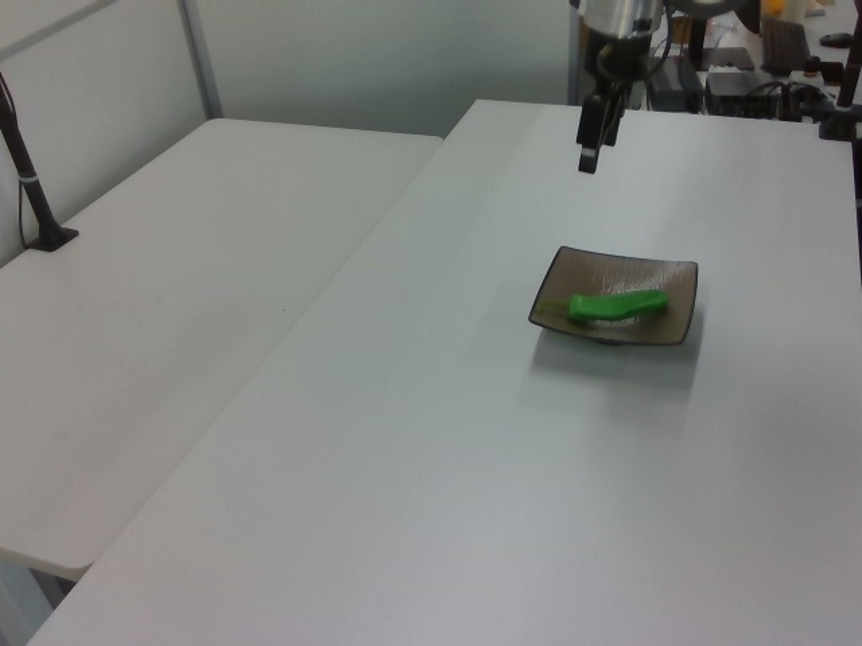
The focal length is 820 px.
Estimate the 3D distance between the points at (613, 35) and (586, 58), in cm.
4.6
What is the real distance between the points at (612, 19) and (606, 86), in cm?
8.0
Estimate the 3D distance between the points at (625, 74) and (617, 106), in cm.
4.4
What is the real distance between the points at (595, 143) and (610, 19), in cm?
13.9
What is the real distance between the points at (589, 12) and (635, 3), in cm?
5.8
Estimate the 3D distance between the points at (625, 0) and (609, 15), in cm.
2.4
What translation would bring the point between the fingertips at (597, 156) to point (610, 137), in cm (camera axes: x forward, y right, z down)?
2.4, 2.3, -3.0
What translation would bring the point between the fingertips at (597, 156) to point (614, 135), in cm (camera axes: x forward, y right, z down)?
2.0, 2.7, -3.3
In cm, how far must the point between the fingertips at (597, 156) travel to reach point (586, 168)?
5.6
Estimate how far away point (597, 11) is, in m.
0.933
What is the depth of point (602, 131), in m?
0.999
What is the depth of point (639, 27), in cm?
92.6
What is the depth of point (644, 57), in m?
0.966
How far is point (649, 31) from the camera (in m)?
0.936
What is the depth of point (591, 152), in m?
1.009
